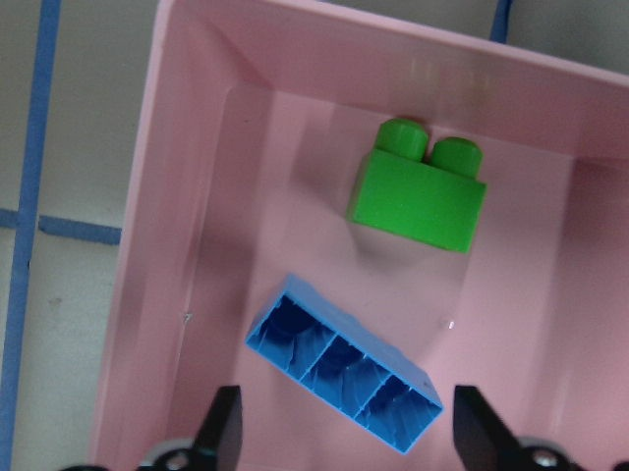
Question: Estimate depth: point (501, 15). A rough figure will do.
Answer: 26 centimeters

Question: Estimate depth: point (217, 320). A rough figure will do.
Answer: 27 centimeters

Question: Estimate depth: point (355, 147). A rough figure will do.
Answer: 26 centimeters

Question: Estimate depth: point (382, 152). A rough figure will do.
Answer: 23 centimeters

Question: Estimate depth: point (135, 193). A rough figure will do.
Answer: 16 centimeters

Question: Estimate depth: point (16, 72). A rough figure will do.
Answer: 25 centimeters

